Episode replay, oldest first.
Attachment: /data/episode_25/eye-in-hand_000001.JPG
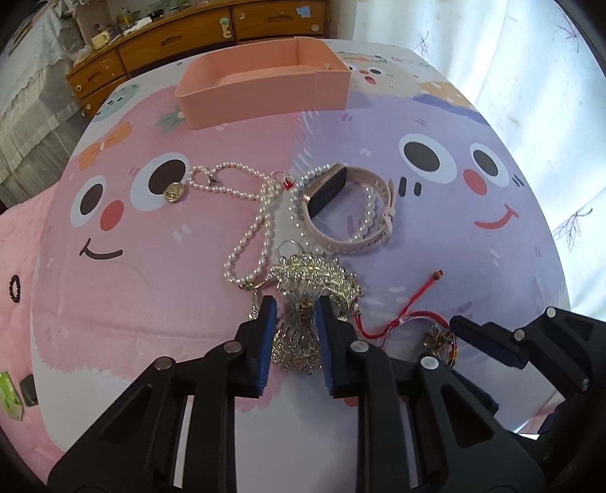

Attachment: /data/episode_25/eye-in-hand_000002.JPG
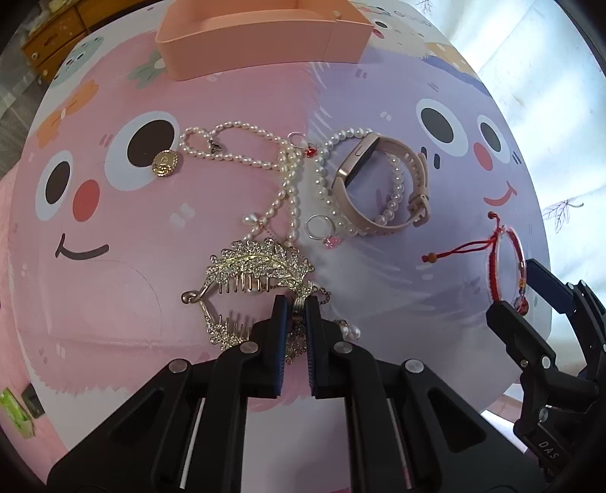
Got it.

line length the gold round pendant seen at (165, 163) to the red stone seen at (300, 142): 93 millimetres.
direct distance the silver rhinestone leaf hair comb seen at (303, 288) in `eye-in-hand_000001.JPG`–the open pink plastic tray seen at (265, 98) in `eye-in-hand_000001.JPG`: 184 millimetres.
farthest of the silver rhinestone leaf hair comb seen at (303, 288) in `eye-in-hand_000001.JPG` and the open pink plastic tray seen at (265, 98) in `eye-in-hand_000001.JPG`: The open pink plastic tray.
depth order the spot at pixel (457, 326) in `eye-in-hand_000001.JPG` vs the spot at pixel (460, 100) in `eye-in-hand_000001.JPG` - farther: The spot at pixel (460, 100) in `eye-in-hand_000001.JPG`.
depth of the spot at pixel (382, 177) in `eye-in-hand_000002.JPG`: 153 millimetres.
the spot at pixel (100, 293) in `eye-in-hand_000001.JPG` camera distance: 144 millimetres.
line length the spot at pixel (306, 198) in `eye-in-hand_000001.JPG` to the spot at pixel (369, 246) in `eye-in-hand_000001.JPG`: 56 millimetres.
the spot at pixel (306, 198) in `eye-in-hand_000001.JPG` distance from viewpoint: 150 millimetres.
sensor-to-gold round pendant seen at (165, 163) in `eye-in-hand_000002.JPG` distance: 132 millimetres.
